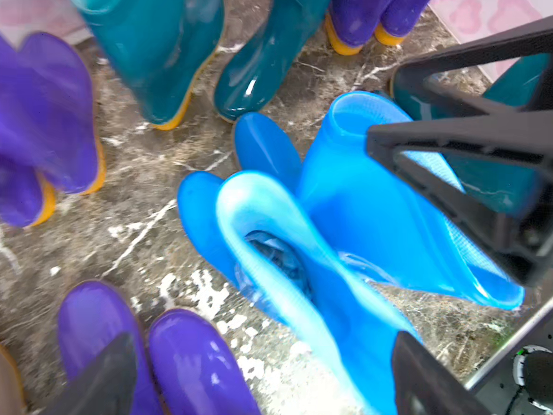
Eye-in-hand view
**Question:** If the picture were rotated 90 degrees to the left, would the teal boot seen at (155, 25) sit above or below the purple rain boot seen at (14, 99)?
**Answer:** above

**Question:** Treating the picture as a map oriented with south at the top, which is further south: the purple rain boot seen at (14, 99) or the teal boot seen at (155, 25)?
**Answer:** the teal boot

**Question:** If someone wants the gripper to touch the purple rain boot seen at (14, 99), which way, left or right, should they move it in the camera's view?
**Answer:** left

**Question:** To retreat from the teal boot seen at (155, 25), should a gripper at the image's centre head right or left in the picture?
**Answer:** right

